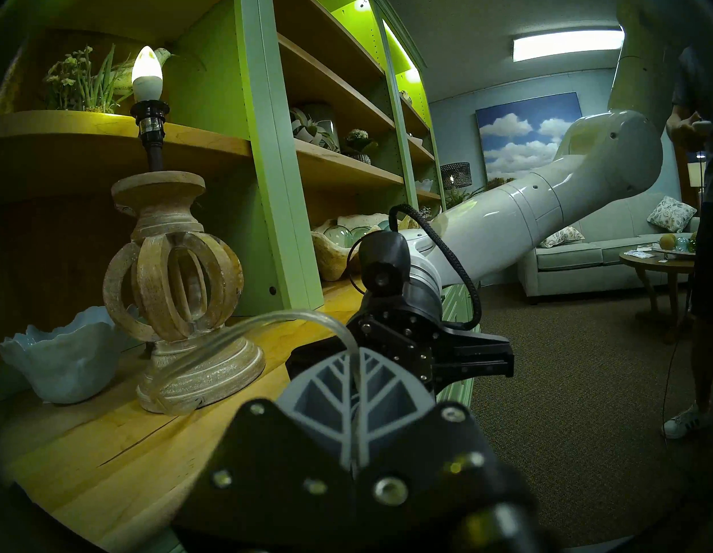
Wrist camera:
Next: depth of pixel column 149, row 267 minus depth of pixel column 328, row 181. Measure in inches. Roughly -28.1 inches
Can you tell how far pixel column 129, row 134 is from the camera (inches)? Roughly 11.0 inches
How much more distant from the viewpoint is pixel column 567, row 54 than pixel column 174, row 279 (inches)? Roughly 74.8 inches
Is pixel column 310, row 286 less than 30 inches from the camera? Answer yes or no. Yes
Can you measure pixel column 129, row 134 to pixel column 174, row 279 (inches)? Roughly 7.6 inches
